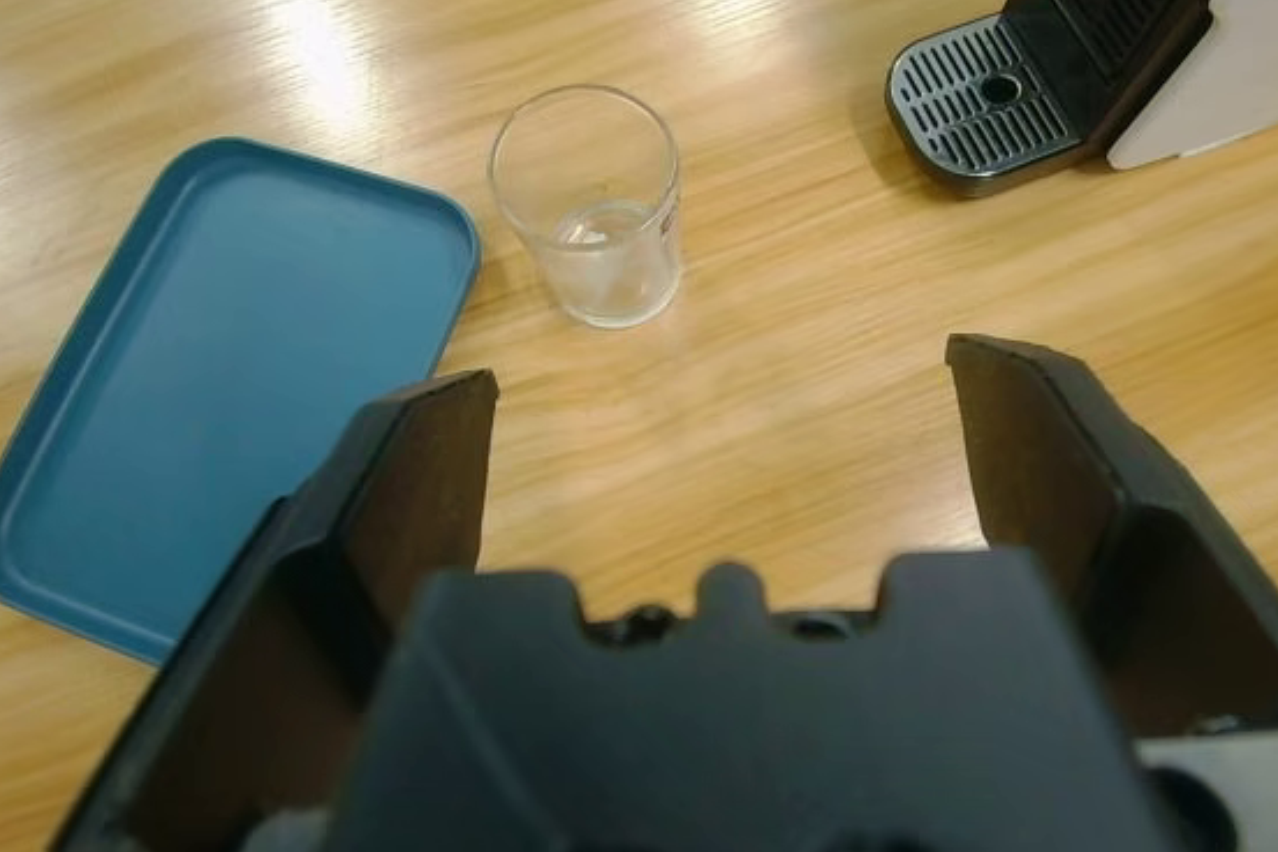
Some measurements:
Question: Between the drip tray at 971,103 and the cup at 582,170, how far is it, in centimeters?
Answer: Approximately 19.2 cm

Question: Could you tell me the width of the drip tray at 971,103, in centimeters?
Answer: Approximately 7.5 cm

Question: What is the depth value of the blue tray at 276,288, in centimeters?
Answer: Approximately 33.7 cm

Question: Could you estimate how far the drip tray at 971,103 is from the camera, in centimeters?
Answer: Approximately 33.5 cm

